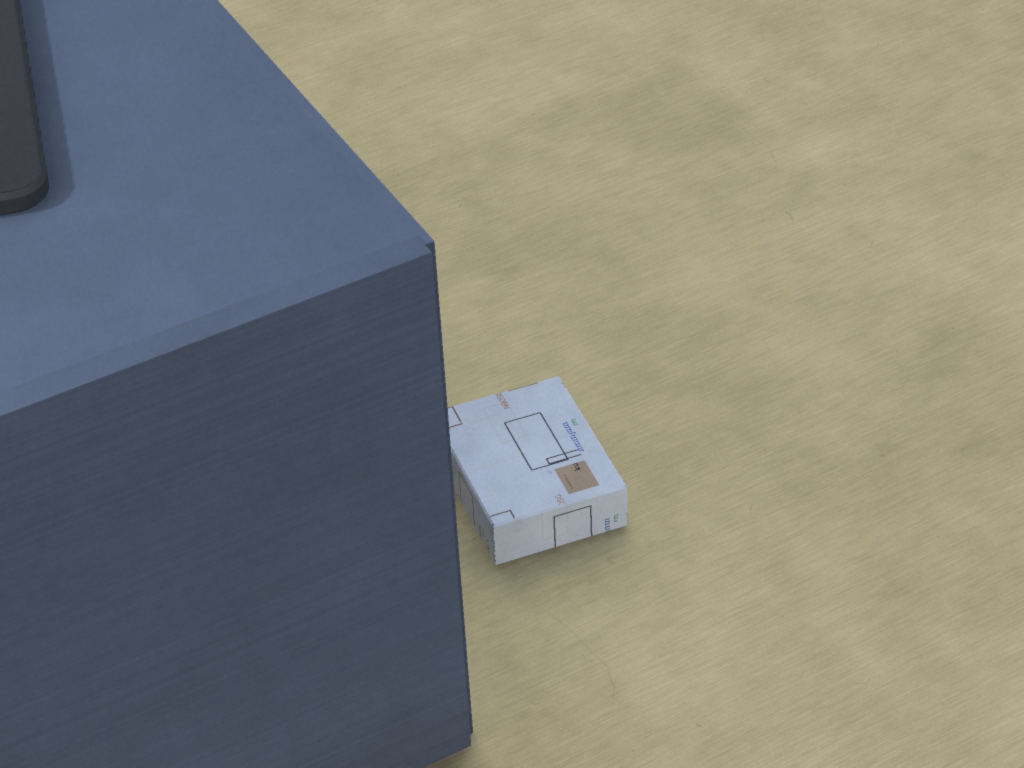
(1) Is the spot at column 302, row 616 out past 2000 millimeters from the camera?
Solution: No
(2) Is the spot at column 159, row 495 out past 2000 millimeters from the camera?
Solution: No
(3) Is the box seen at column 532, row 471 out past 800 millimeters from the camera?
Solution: Yes
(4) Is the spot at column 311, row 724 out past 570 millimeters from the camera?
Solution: Yes
